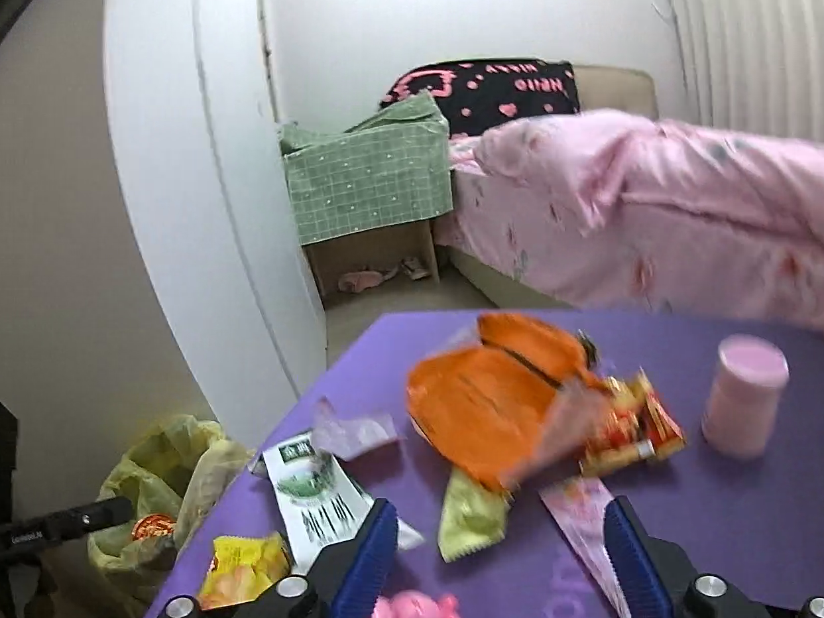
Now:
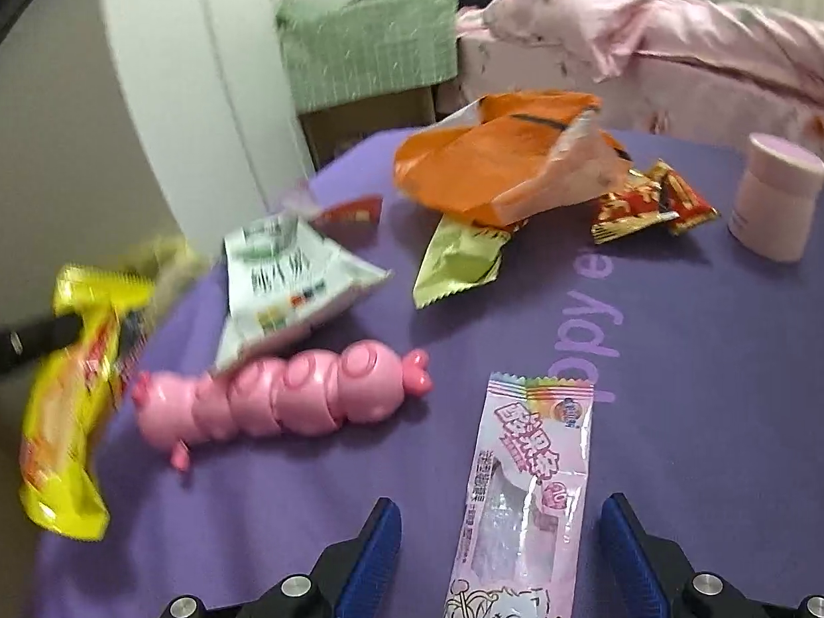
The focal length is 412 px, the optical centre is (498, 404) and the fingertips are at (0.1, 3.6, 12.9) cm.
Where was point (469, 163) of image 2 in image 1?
[474, 408]
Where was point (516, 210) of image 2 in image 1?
[517, 479]
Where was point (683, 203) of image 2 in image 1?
[658, 430]
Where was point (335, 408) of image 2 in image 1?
out of view
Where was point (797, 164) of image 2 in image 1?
[758, 381]
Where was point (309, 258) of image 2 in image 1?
[351, 510]
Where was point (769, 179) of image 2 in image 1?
[734, 395]
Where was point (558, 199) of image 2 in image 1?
[551, 459]
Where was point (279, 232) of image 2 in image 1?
[314, 459]
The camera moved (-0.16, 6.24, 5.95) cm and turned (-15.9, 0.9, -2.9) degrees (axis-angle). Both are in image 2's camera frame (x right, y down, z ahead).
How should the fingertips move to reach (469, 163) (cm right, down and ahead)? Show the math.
Match in image 1: (474, 408)
Lens distortion: too large to triangulate
Estimated depth ≈ 20.3 cm
Right of the camera ≈ -1.6 cm
Down from the camera ≈ -13.6 cm
Offset = (right, down, depth) - fingertips = (-1.6, -13.6, 20.3) - (0.1, 3.6, 12.9) = (-1.7, -17.2, 7.4) cm
Between the fingers? no
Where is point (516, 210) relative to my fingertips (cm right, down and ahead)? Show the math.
Match in image 1: (517, 479)
Lens distortion: too large to triangulate
Estimated depth ≈ 16.0 cm
Right of the camera ≈ 0.8 cm
Down from the camera ≈ -8.2 cm
Offset = (right, down, depth) - fingertips = (0.8, -8.2, 16.0) - (0.1, 3.6, 12.9) = (0.7, -11.8, 3.1) cm
Between the fingers? no
